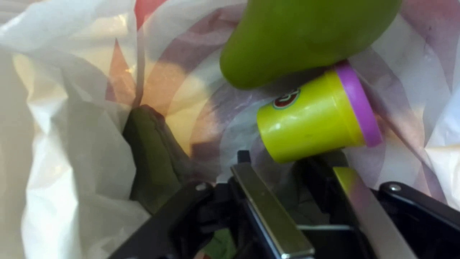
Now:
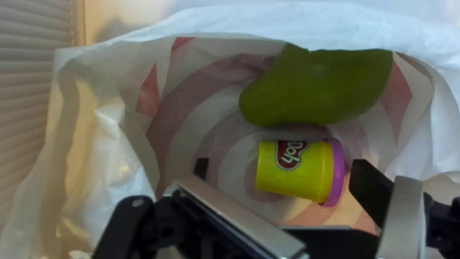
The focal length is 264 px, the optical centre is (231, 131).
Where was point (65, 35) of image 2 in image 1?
hidden
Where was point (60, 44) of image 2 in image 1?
hidden
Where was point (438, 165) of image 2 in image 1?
out of view
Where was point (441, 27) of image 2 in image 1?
out of view
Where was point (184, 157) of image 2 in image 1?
[181, 143]
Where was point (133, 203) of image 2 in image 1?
on the gripper
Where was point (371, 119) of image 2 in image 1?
[409, 58]
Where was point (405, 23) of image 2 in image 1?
out of view
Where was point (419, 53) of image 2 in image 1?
out of view
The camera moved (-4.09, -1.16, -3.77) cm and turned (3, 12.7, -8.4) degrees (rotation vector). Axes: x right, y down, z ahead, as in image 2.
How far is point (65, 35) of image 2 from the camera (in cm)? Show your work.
Match in image 1: hidden, so can't triangulate
Estimated depth ≈ 17.6 cm
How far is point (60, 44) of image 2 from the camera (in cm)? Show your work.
Match in image 1: hidden, so can't triangulate
Estimated depth ≈ 17.1 cm
